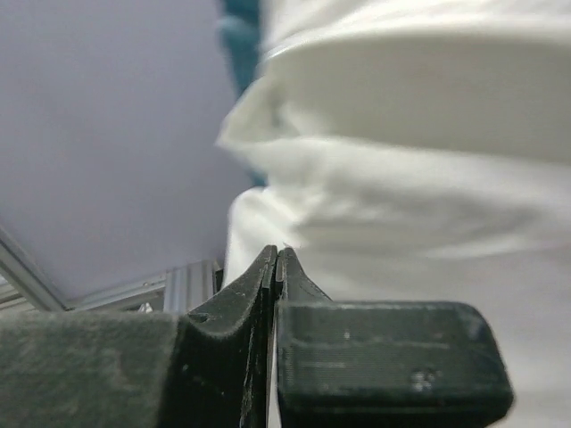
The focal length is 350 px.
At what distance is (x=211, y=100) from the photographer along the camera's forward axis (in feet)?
1.697

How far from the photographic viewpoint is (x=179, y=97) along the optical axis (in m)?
0.505

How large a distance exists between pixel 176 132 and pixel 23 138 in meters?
0.207

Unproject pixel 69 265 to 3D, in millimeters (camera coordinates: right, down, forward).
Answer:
(-406, 98, 632)

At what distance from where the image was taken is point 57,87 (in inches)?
18.19

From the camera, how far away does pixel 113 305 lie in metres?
0.658

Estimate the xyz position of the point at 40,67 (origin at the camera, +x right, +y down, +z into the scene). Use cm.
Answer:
(-32.3, -18.5, 44.5)

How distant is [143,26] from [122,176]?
0.225 meters

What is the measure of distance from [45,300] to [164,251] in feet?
0.728

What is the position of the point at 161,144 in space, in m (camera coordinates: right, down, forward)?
(-0.200, -0.104, 0.538)

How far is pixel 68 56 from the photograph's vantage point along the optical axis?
44.5 cm

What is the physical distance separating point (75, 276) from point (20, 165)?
0.238m

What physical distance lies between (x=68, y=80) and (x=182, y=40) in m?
0.160

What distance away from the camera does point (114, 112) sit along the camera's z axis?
0.497 metres

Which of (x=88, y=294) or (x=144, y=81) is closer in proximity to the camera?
(x=144, y=81)

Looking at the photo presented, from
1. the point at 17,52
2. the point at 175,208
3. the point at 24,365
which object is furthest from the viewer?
the point at 175,208

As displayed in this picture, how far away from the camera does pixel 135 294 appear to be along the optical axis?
654mm

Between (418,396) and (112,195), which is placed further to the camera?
(112,195)

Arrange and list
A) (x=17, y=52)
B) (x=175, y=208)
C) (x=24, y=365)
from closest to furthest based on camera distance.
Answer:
(x=24, y=365) < (x=17, y=52) < (x=175, y=208)

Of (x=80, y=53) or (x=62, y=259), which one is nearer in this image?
(x=80, y=53)

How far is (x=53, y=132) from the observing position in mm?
492

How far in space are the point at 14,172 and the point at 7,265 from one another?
15.8 cm

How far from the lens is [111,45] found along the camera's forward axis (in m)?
0.450
